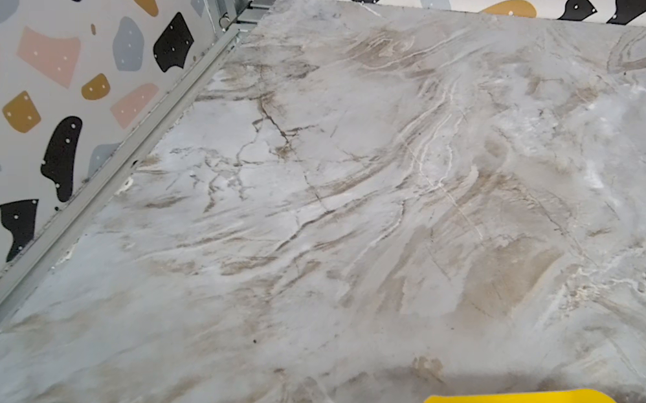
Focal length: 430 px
pixel (x=455, y=94) camera distance = 298 millimeters
real distance pixel (x=161, y=165) to pixel (x=249, y=244) = 87 millimeters
direct distance pixel (x=484, y=370)–pixel (x=424, y=151) = 133 millimeters
camera depth of pixel (x=424, y=151) = 259 millimeters
measured depth of pixel (x=439, y=250) = 206 millimeters
